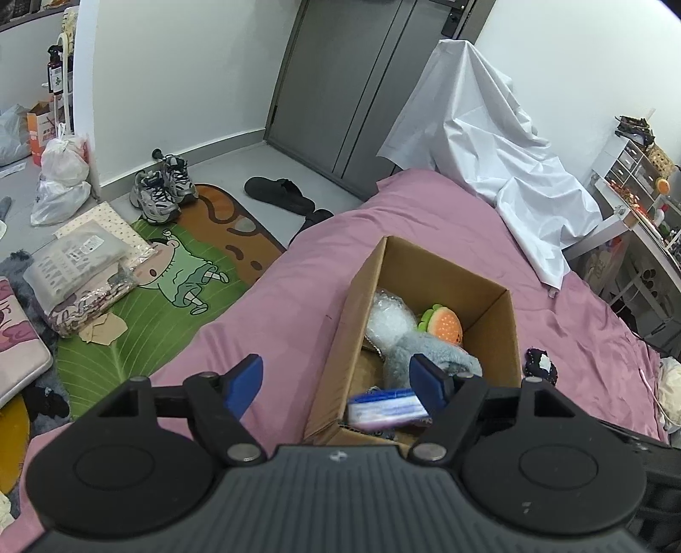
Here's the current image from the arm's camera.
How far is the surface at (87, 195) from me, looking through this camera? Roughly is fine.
84 cm
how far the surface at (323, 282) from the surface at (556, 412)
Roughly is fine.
31 cm
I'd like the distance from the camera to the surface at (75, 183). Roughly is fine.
78 cm
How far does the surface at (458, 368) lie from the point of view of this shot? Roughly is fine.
26 cm
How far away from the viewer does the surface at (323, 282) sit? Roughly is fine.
36 cm
